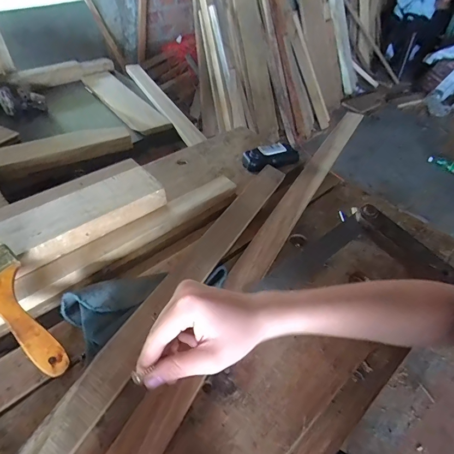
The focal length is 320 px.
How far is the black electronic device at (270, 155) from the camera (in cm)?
62.1
